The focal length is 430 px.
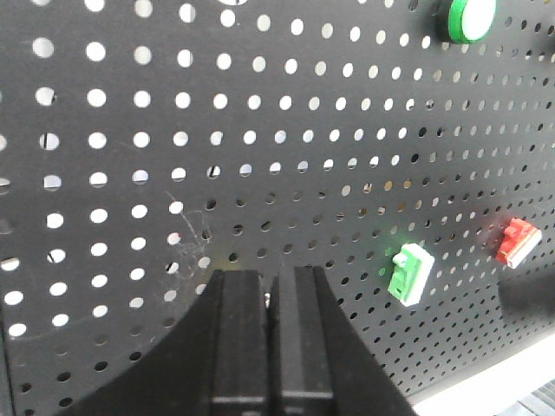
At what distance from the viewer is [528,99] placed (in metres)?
0.293

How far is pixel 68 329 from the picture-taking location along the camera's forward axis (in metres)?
0.190

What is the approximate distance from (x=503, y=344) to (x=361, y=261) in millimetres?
283

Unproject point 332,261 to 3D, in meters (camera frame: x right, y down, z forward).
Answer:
(0.039, 0.044, 0.259)

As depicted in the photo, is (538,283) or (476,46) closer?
(476,46)

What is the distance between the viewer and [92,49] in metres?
0.152

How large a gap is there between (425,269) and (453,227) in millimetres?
58

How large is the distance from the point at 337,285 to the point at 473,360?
0.247 meters

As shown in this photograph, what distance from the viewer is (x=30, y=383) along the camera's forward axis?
19.2 cm

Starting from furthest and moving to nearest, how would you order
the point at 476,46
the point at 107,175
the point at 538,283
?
1. the point at 538,283
2. the point at 476,46
3. the point at 107,175

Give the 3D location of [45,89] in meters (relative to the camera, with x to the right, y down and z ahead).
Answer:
(-0.077, -0.035, 0.150)

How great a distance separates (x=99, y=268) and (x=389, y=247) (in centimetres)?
17.8

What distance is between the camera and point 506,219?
343 mm

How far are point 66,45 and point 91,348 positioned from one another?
5.30 inches

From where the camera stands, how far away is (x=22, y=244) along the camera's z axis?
0.545 feet

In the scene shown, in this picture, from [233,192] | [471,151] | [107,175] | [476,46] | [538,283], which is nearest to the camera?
[107,175]

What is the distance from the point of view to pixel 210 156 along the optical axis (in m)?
0.190

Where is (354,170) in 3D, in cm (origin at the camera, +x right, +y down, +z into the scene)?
(4.8, -1.0, 23.6)

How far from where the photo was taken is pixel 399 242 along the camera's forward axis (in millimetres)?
282

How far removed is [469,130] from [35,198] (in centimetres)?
24.8

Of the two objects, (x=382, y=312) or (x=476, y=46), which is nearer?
(x=476, y=46)

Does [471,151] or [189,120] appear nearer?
[189,120]

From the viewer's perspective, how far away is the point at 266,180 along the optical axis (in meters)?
0.210
